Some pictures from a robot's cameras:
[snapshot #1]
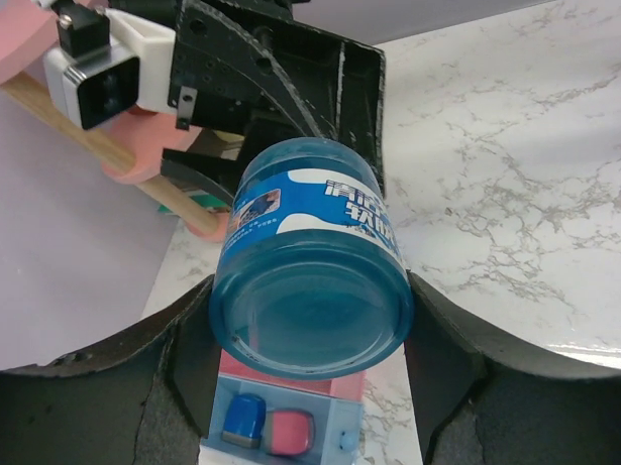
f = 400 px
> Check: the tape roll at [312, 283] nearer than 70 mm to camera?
nope
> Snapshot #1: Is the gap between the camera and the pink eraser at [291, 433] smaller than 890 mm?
yep
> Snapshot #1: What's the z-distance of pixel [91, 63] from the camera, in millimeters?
Maybe 204 mm.
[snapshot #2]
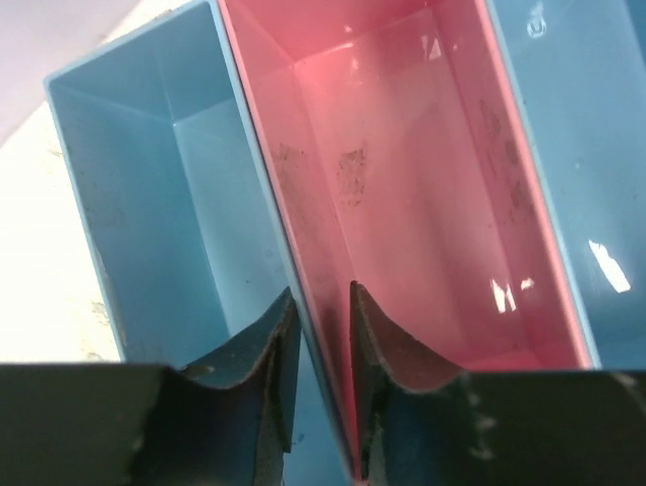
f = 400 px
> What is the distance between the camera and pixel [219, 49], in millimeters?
Around 158 mm.
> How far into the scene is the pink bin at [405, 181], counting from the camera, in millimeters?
Depth: 179 mm.
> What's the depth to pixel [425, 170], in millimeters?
Its depth is about 176 mm.
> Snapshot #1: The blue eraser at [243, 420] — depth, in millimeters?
Looks like 454 mm.
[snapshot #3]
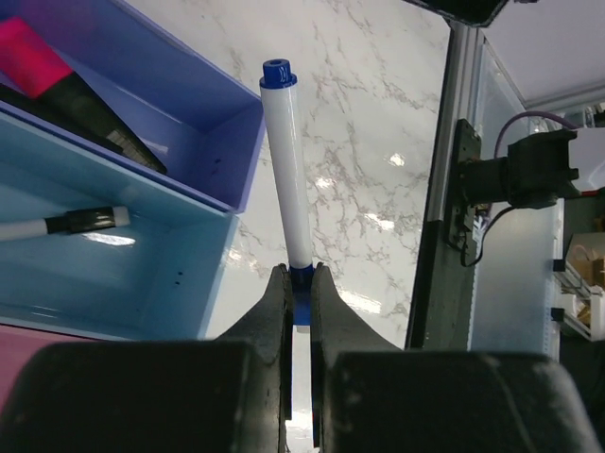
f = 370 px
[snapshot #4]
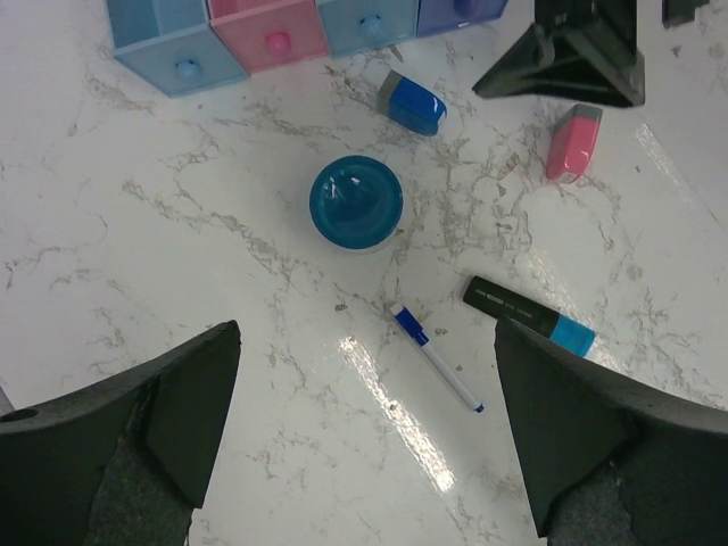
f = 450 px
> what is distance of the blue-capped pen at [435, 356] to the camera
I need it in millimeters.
366 mm from the camera.
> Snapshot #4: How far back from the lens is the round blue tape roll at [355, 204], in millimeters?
Somewhere near 304 mm.
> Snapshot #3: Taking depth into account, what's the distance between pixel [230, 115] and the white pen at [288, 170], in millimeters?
Close to 143 mm.
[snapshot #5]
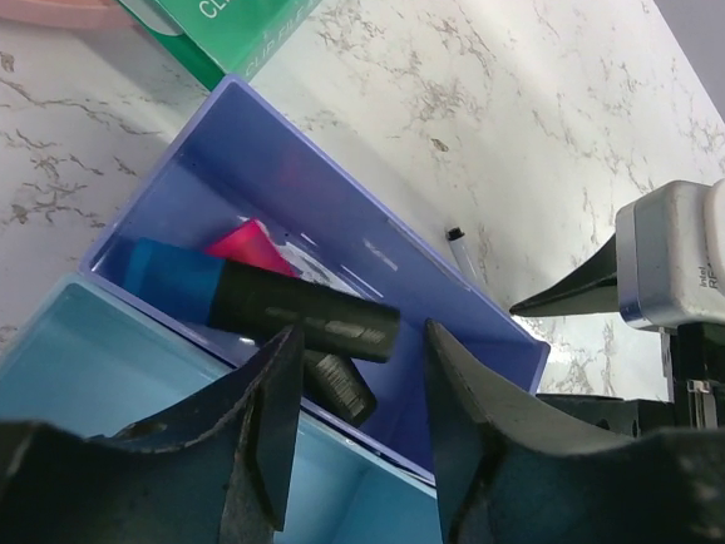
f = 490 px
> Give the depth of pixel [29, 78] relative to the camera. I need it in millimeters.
Depth: 182 mm.
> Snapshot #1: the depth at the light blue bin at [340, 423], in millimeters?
376 mm from the camera.
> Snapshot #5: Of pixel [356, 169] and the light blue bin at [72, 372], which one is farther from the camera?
pixel [356, 169]
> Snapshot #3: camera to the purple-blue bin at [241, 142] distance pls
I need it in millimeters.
The purple-blue bin at [241, 142] sits about 223 mm away.
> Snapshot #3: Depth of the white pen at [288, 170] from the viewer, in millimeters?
Approximately 117 mm.
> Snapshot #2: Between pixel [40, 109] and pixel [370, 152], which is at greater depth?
Pixel [40, 109] is further away.
